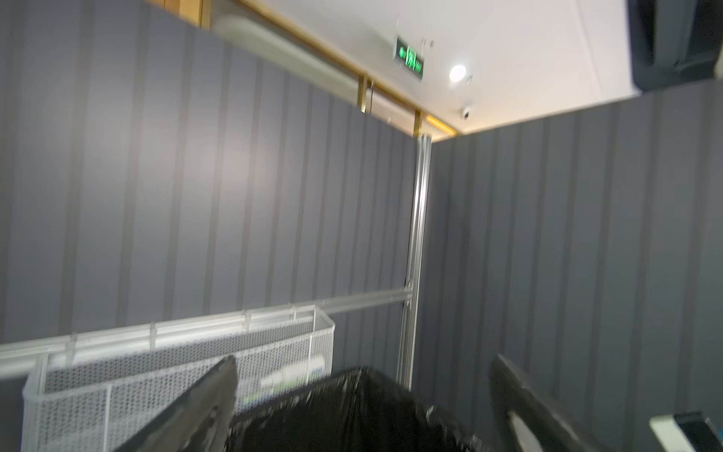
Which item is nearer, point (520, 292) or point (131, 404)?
point (131, 404)

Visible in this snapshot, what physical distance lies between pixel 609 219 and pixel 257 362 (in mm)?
712

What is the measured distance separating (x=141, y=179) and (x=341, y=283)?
1.480 ft

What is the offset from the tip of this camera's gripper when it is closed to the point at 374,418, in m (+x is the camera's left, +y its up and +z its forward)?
(-0.025, -0.289, 0.386)

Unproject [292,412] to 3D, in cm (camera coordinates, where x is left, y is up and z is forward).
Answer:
(11.4, -28.6, 41.6)

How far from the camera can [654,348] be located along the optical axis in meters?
0.457

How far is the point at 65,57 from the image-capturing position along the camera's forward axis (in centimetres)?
33.0

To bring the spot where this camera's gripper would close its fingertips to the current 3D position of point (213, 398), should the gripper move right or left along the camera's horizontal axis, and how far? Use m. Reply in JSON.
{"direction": "left", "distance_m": 0.046}

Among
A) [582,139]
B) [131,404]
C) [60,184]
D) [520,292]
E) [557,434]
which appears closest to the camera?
[557,434]

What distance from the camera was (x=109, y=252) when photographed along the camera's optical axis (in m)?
0.374

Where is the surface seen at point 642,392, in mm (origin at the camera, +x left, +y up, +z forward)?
(-517, -286, 465)

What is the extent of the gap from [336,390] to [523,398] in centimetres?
47.6

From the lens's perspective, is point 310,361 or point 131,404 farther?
point 310,361

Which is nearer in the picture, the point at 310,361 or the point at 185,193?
the point at 185,193

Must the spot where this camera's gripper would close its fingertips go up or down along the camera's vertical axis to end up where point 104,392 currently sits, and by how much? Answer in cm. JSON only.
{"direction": "down", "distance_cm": 12.6}

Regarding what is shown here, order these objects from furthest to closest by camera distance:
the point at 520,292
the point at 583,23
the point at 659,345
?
1. the point at 583,23
2. the point at 520,292
3. the point at 659,345

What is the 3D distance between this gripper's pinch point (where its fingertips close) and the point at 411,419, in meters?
0.414

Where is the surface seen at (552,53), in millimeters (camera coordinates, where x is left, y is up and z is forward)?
(-1413, 1194, 1876)

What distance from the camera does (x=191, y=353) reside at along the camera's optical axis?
0.422 metres

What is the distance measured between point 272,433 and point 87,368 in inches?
10.54

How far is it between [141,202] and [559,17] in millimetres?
2310

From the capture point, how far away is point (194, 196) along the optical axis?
0.436m

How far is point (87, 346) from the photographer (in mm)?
349

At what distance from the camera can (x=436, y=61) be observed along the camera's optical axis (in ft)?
6.856

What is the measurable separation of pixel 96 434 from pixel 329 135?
574mm

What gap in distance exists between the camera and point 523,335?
61.3cm

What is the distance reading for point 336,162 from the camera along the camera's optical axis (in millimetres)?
626
